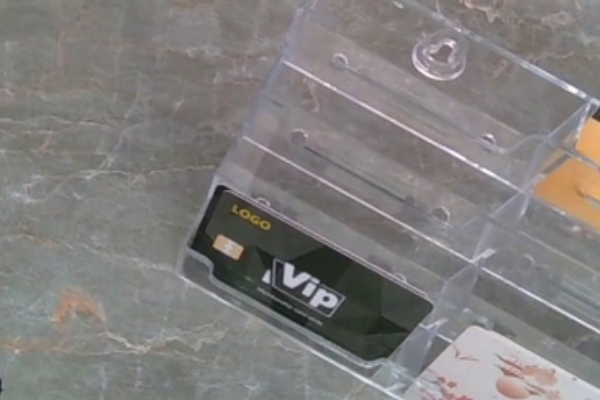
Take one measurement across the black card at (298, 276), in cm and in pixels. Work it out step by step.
Physical size ≈ 8.7 cm
Edge pixels: (202, 223), (406, 336)
Apparent size = √((406 − 202)² + (336 − 223)²) = 233 px
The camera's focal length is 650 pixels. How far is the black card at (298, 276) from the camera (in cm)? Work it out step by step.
Distance = focal length × physical size ÷ apparent size = 650 × 8.7 ÷ 233 = 24.3 cm
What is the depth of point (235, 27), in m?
0.31
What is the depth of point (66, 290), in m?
0.25
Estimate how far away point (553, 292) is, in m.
0.29
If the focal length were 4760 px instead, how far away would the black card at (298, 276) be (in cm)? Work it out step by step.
Distance = focal length × physical size ÷ apparent size = 4760 × 8.7 ÷ 233 = 177.7 cm
